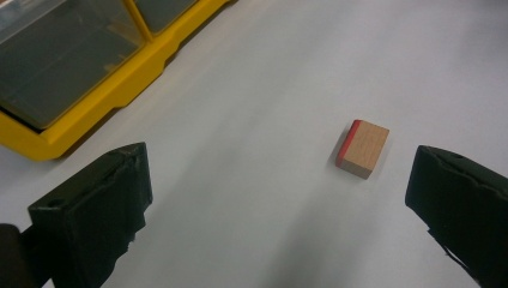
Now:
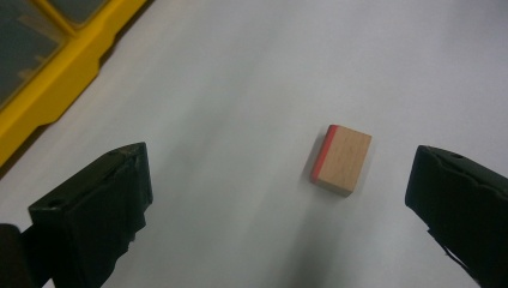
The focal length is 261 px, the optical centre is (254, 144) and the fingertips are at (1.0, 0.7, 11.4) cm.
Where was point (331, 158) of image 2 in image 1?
[355, 144]
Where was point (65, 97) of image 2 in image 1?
[135, 88]
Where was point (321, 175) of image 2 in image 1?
[346, 157]
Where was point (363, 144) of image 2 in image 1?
[382, 136]
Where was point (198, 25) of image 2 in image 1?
[248, 40]
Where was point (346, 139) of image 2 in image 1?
[368, 131]
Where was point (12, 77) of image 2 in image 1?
[99, 69]
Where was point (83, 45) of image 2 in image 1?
[156, 48]
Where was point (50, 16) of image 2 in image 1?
[138, 24]
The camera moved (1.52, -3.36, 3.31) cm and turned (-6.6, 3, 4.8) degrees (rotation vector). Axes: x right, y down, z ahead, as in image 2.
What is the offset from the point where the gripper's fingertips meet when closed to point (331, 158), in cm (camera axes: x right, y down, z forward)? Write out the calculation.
Same point in image 1: (355, 144)
Lens distortion: small
With the camera's turn undone = (355, 144) rotated by (6.6, -3, -4.8) degrees = (339, 106)
Disparity in y = 106 − 158 = -52 px
Pixels from centre = 106 − 144 = -38 px
Depth = (focal length × move down − pixels from centre × move ahead) ÷ disparity = (261 × (-3.36) − (-38) × 3.31) ÷ (-52) = (-876.96 − (-125.78)) ÷ (-52) = -751.18 ÷ (-52) = 14.4 cm
Right of the camera = (x − centre x) × depth ÷ focal length = (331 − 254) × 14.4 ÷ 261 = 4.2 cm
Down from the camera = (y − centre y) × depth ÷ focal length = (158 − 144) × 14.4 ÷ 261 = 0.8 cm
Offset = (right, down, depth) − fingertips = (4.2, 0.8, 14.4) − (1.0, 0.7, 11.4) = (3.2, 0.1, 3.0) cm
Would closing now pinch that exact spot? no
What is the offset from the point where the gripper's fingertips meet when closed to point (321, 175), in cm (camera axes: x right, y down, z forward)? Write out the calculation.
Same point in image 1: (346, 157)
Lens distortion: small
With the camera's turn undone = (346, 157) rotated by (6.6, -3, -4.8) degrees = (331, 120)
Disparity in y = 120 − 175 = -55 px
Pixels from centre = 120 − 144 = -24 px
Depth = (focal length × move down − pixels from centre × move ahead) ÷ disparity = (261 × (-3.36) − (-24) × 3.31) ÷ (-55) = (-876.96 − (-79.44)) ÷ (-55) = -797.52 ÷ (-55) = 14.5 cm
Right of the camera = (x − centre x) × depth ÷ focal length = (321 − 254) × 14.5 ÷ 261 = 3.7 cm
Down from the camera = (y − centre y) × depth ÷ focal length = (175 − 144) × 14.5 ÷ 261 = 1.7 cm
Offset = (right, down, depth) − fingertips = (3.7, 1.7, 14.5) − (1.0, 0.7, 11.4) = (2.7, 1.0, 3.1) cm
Would closing now pinch that exact spot? no
